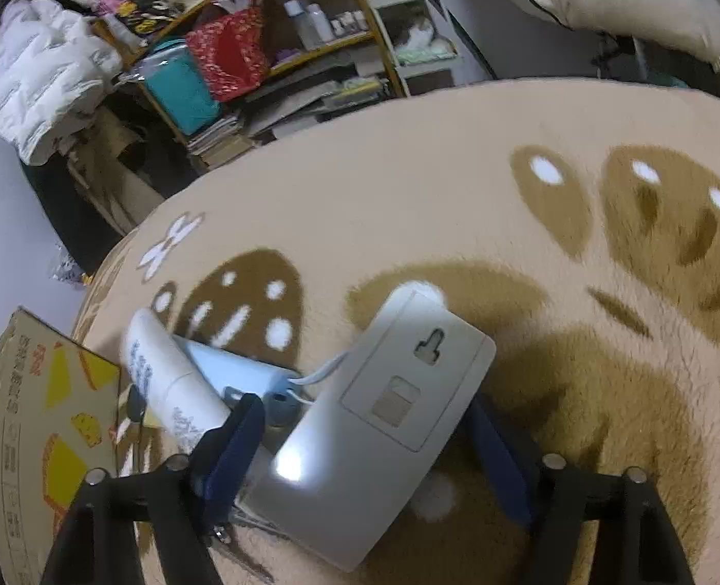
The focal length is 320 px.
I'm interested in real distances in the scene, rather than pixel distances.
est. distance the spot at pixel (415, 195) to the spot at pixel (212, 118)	899 mm
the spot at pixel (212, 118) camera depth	784 mm
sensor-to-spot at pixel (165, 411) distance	130 mm
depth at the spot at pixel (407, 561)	89 mm
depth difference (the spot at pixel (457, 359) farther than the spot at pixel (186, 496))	53 mm
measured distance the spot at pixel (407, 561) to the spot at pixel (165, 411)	132 mm
